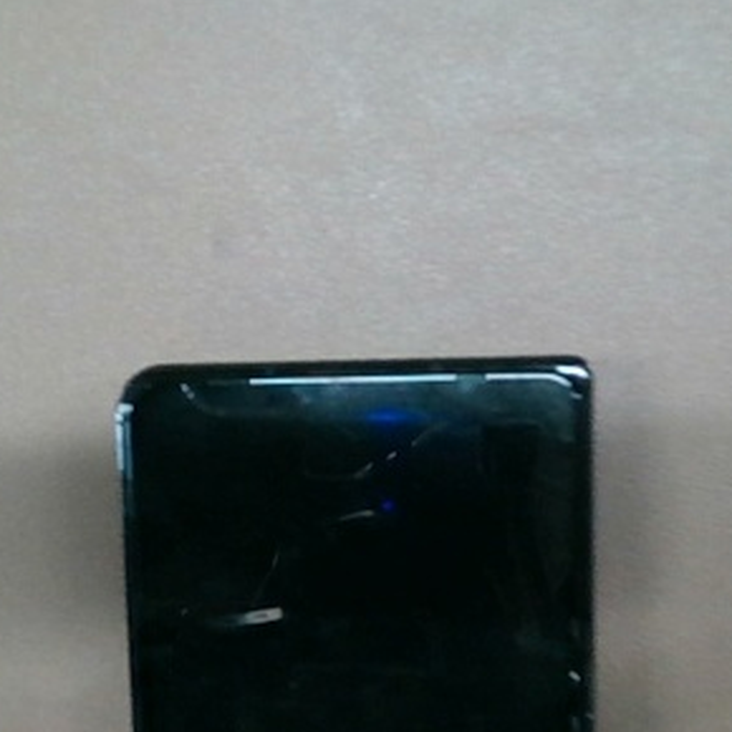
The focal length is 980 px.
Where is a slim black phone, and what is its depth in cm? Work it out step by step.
Pixel: (357, 536)
Opposite edges: (135, 702), (591, 698)
Apparent size = √((591 − 135)² + (702 − 698)²) = 456 px
Real size ≈ 6.8 cm
Depth = focal length × real size ÷ apparent size = 980 × 6.8 ÷ 456 = 14.6 cm
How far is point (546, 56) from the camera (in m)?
0.145
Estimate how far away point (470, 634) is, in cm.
14.4
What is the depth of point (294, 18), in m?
0.145
